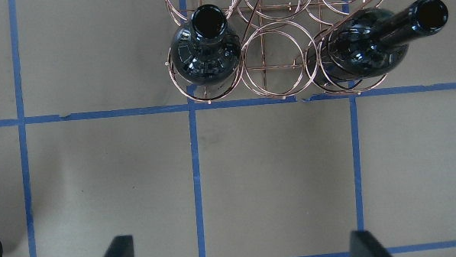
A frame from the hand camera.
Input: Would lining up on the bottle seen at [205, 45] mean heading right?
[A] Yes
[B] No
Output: B
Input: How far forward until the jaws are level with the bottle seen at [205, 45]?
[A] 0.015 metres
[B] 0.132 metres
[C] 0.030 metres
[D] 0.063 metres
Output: B
